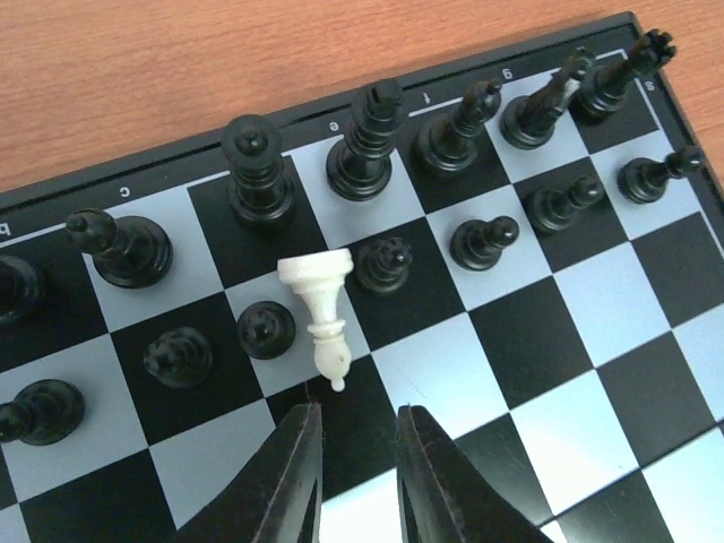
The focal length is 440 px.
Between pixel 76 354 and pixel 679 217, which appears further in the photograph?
pixel 679 217

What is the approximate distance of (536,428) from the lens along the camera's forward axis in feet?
0.42

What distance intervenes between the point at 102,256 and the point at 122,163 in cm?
4.2

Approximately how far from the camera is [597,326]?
0.14m

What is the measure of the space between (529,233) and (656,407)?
0.07 metres

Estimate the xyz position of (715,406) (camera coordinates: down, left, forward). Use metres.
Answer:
(0.043, -0.114, 0.140)

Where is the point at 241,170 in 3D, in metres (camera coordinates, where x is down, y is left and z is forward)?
(-0.022, 0.025, 0.095)

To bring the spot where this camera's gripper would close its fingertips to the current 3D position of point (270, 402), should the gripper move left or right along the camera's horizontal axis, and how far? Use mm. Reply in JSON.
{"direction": "left", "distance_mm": 24}

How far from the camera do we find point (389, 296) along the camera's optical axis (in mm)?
129

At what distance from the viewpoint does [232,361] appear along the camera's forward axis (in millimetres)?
120

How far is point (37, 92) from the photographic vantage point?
14.0cm

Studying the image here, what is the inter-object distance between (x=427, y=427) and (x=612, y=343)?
0.09 meters

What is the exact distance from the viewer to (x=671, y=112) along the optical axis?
158 millimetres

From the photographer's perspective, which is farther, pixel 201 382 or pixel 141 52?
pixel 141 52

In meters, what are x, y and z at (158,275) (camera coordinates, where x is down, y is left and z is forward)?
(0.000, 0.053, 0.118)

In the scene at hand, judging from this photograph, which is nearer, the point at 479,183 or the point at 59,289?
the point at 59,289

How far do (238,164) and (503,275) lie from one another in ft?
0.28

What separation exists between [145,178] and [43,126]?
4.6 centimetres

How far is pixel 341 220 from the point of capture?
0.13 m

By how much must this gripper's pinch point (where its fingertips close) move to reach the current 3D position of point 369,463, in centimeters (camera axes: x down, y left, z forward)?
(1.8, -0.2, 2.5)

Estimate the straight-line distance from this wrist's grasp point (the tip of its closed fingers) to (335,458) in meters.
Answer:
0.03

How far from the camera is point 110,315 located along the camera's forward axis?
11.7 centimetres

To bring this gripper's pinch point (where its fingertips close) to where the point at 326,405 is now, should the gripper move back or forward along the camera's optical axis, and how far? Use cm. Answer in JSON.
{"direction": "forward", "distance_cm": 2.6}

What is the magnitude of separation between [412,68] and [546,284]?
0.09m

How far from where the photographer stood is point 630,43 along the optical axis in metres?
0.16
